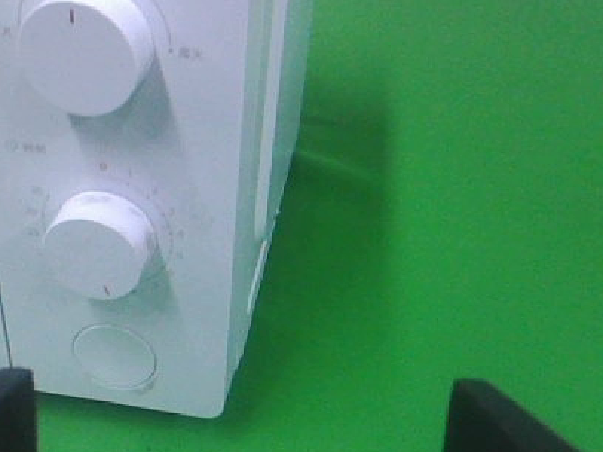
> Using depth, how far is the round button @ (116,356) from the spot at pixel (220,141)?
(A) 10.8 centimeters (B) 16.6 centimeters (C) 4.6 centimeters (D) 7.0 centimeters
A
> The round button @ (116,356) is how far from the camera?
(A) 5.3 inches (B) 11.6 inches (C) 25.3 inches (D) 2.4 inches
B
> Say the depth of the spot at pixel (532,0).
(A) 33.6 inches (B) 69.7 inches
A
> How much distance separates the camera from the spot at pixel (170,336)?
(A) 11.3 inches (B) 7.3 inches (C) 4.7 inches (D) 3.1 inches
A
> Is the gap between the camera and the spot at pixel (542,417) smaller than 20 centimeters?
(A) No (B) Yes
A
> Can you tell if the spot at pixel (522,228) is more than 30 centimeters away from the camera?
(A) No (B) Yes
B
